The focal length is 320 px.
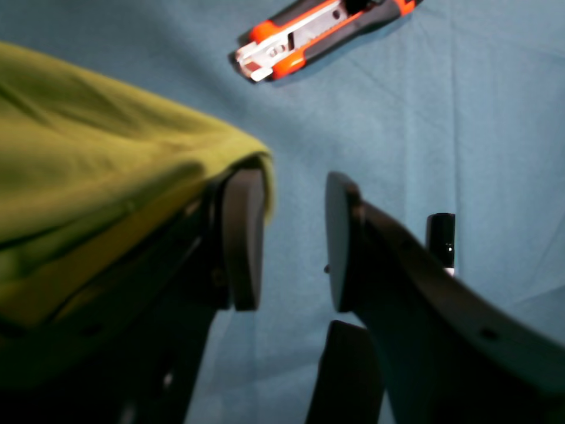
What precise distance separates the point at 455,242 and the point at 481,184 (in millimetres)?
60

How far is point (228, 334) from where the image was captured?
177 millimetres

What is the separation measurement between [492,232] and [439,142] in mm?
103

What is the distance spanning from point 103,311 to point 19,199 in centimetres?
8.8

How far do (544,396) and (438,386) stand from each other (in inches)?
0.91

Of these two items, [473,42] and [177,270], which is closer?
[177,270]

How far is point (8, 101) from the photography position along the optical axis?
11.8cm

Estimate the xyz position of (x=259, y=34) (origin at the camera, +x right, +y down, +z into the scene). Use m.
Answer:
(-0.012, -0.098, 0.179)

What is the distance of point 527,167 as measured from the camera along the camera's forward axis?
31.2 cm

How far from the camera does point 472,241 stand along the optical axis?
0.906ft

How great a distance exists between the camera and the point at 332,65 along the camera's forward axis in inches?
8.41

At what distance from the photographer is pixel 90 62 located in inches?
5.91

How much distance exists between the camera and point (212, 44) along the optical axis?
0.581 feet

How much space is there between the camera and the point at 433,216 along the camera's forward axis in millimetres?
250

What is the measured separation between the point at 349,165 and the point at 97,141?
0.490 feet

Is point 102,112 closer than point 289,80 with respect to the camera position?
Yes

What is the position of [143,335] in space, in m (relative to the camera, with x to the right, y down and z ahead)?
(-0.026, 0.023, 0.062)

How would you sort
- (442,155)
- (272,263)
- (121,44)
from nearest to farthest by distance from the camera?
(121,44) < (272,263) < (442,155)

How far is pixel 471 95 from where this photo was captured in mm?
274

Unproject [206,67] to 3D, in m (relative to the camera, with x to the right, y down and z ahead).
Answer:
(-0.041, -0.078, 0.175)

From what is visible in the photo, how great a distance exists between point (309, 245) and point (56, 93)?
14.5cm

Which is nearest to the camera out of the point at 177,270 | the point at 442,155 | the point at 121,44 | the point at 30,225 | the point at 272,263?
the point at 177,270

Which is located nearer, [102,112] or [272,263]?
[102,112]
